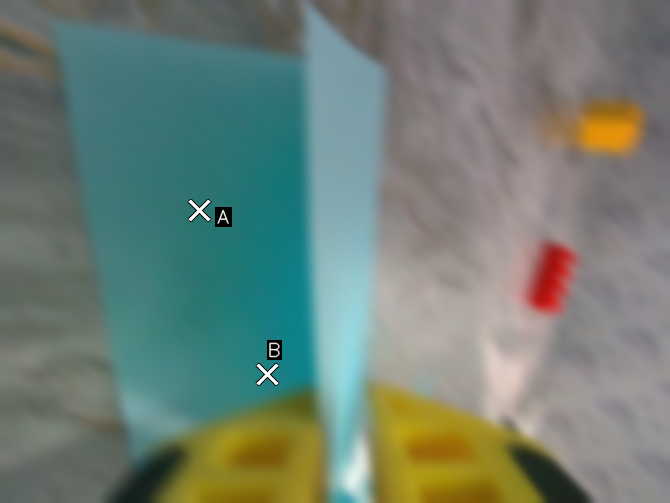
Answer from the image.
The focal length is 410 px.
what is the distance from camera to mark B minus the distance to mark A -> Close to 3.1 centimetres.
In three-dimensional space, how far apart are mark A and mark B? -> It's about 5.9 centimetres.
